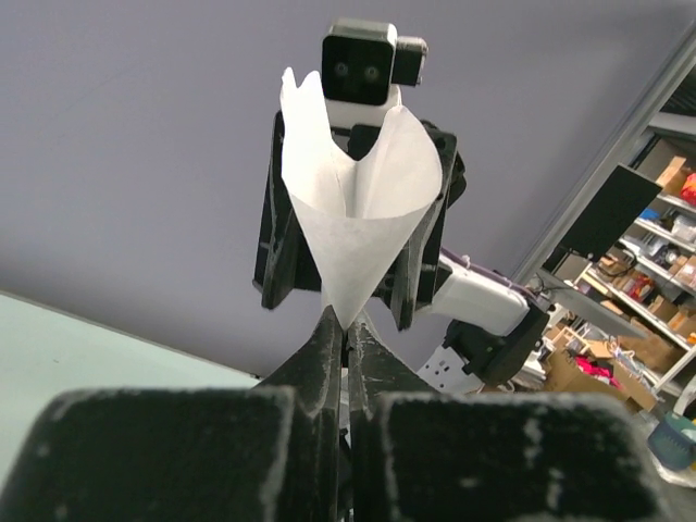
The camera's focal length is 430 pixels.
the point at (342, 37) rearward offset from the point at (103, 405): 20 cm.
the point at (103, 405) distance from the point at (305, 65): 71 cm.
lens-to-point at (178, 223) distance: 76 cm.
lens-to-point at (305, 65) distance: 67 cm.
real distance the point at (28, 162) to the point at (178, 223): 25 cm.
the point at (23, 24) depth: 61 cm.
the point at (251, 202) distance from viewpoint: 76 cm.
